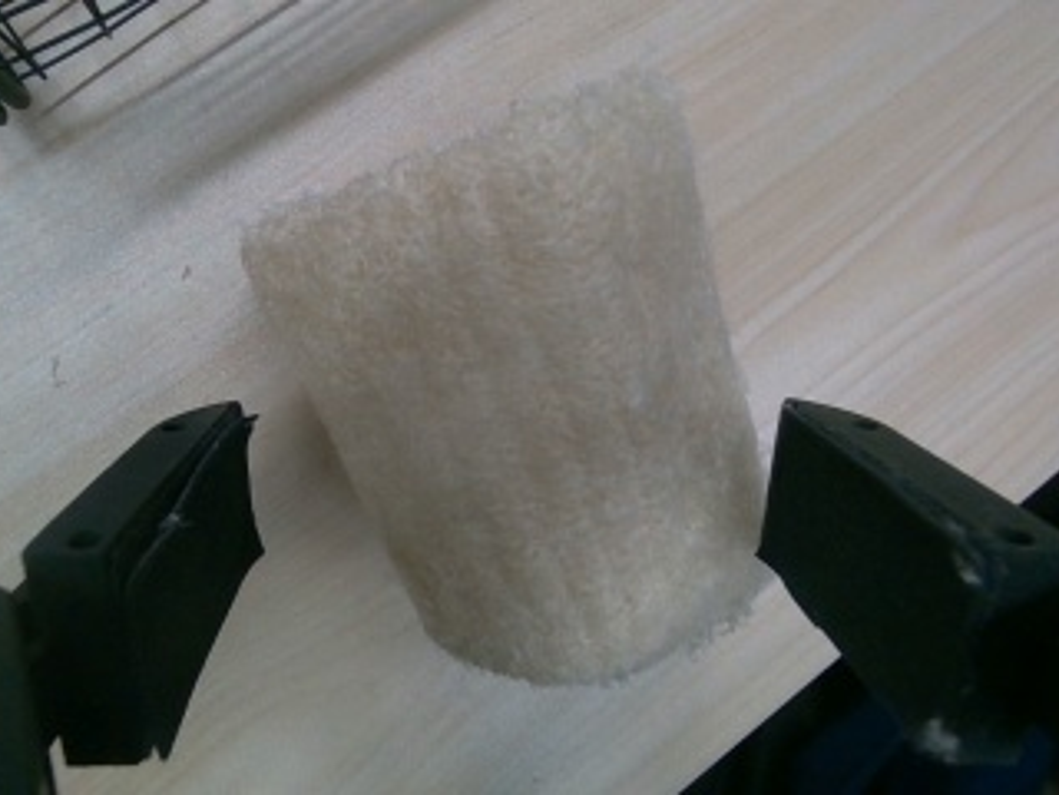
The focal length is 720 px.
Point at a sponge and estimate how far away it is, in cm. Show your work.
Pixel: (517, 412)
Endpoints: (443, 151), (661, 656)
Apparent size = √((661 − 443)² + (656 − 151)²) = 550 px
Actual size ≈ 7.2 cm
Depth = focal length × actual size / apparent size = 720 × 7.2 / 550 = 9.4 cm
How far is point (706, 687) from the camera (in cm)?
17.3
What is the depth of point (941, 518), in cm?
6.9
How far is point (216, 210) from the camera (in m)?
0.134
